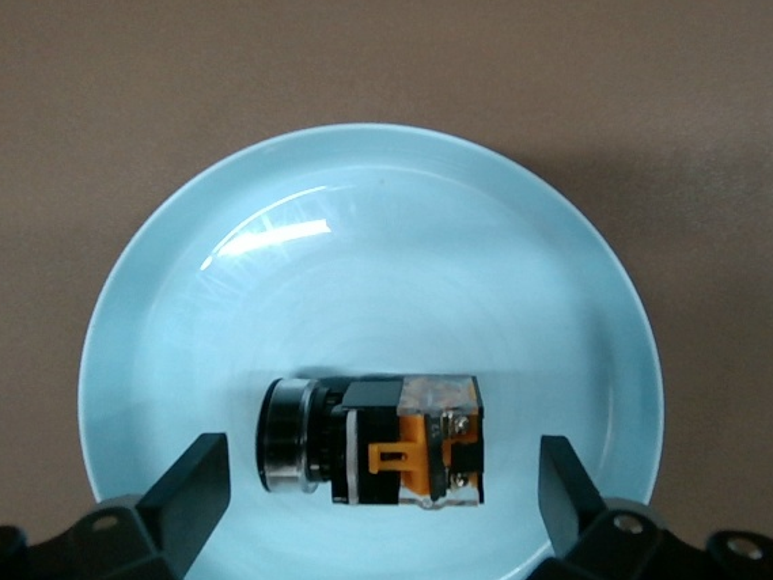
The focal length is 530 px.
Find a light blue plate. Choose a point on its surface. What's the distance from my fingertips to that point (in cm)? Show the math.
Where the fingertips would meet: pixel (384, 464), depth ≈ 16.4 cm
Light blue plate: pixel (356, 249), depth ≈ 17.6 cm
Forward = object depth − fingertip depth = 17.6 − 16.4 = 1.2 cm
Right of the fingertips ≈ -1.0 cm
Down from the fingertips ≈ -6.8 cm
Straight-line distance = √(forward² + right² + down²) = √(1.2² + (-1.0)² + (-6.8)²) = 7.0 cm
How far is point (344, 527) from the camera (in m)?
0.186
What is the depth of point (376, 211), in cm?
17.3
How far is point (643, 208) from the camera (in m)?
0.176
